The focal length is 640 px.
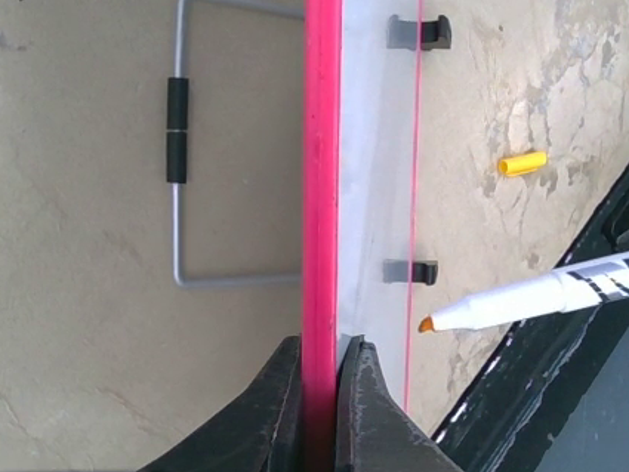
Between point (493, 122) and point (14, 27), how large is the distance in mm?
308

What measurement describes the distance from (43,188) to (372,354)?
0.762 ft

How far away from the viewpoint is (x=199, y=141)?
34.5 cm

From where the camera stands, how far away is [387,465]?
0.252 ft

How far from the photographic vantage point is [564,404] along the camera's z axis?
52.8cm

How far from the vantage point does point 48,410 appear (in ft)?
1.058

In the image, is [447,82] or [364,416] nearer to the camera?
[364,416]

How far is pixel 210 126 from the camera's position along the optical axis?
1.138 ft

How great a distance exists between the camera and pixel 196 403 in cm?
36.2

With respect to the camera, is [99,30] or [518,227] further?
[518,227]

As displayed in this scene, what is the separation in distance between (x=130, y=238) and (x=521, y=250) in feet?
0.976

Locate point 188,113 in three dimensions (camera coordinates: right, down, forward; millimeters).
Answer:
(-65, -64, 340)

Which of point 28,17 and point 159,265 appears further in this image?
point 159,265

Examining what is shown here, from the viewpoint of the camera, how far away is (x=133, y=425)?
0.345m

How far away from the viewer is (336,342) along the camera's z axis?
0.376 ft

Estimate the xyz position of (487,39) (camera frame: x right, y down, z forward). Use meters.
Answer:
(0.122, -0.138, 0.441)
